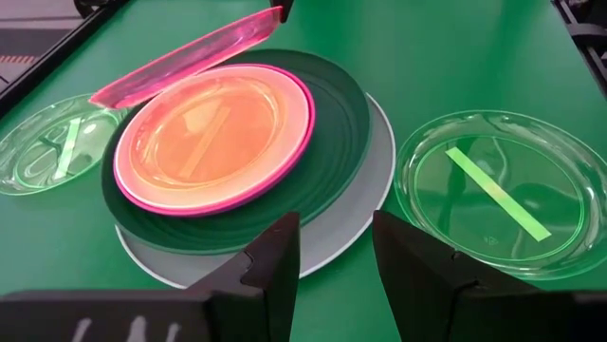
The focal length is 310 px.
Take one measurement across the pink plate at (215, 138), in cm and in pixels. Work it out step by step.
Real span ≈ 18.6 cm
Edge pixels: (116, 178), (313, 103)
Span in pixels = √((313 − 116)² + (178 − 103)²) = 211 px
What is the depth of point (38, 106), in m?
0.426
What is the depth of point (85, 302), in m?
0.035
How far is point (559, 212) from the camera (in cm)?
22.5
